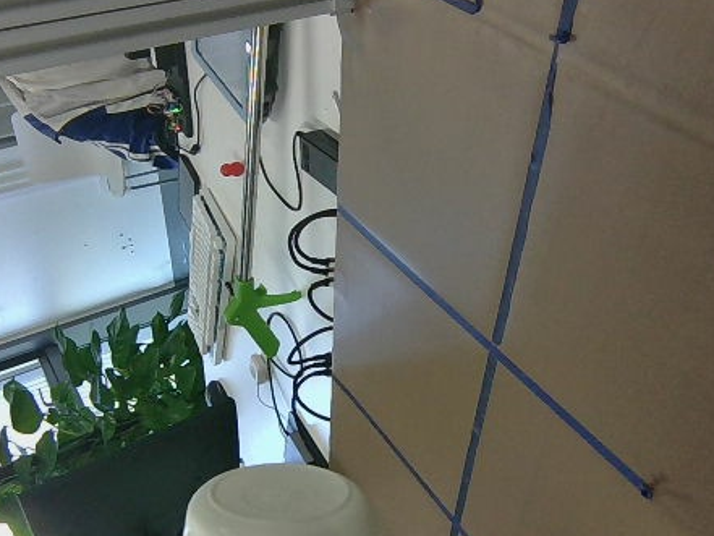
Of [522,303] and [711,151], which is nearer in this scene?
[711,151]

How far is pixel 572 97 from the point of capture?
45.9cm

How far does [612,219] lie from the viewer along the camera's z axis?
46.0 cm

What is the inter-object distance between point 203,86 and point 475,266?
72.9 cm

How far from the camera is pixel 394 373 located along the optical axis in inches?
30.19

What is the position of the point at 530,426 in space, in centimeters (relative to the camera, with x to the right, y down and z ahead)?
(13.6, 12.5, 59.5)

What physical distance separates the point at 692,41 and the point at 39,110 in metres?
1.456

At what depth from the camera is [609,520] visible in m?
0.549

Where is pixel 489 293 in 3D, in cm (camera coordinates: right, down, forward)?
(10.2, 2.0, 58.8)

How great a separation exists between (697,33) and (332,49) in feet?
1.622

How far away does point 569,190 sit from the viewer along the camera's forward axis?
48.4 centimetres

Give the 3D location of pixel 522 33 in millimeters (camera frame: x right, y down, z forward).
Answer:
(102, -146, 478)

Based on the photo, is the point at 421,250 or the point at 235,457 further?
the point at 235,457

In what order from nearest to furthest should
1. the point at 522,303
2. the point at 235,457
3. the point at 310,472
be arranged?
the point at 310,472 < the point at 522,303 < the point at 235,457

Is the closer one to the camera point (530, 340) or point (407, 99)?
point (530, 340)

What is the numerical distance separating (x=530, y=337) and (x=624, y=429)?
0.093m

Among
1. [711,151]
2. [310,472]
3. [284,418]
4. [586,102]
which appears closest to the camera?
[310,472]

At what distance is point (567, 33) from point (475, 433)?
36.1 centimetres

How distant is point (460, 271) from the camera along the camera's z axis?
2.009 ft

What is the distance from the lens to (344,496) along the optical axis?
22.7 cm

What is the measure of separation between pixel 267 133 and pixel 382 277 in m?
0.391

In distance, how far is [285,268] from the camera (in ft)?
3.665

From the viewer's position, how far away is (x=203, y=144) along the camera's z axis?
49.75 inches
